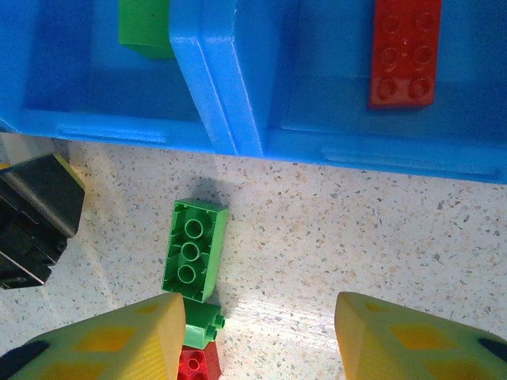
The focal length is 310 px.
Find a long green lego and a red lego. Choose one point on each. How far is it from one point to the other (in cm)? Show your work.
Long green lego: pixel (198, 226), depth: about 21.2 cm
Red lego: pixel (407, 24), depth: about 16.1 cm
Difference across the image: about 16.2 cm
Depth difference = 21.2 - 16.1 = 5.1 cm
Distance = sqrt(difference across the image^2 + depth difference^2) = sqrt(16.2^2 + 5.1^2) = 17.0 cm
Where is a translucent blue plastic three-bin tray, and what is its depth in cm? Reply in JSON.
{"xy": [266, 79], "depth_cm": 13.6}
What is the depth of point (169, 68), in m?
0.215
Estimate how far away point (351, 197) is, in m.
0.197
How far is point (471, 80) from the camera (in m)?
0.172
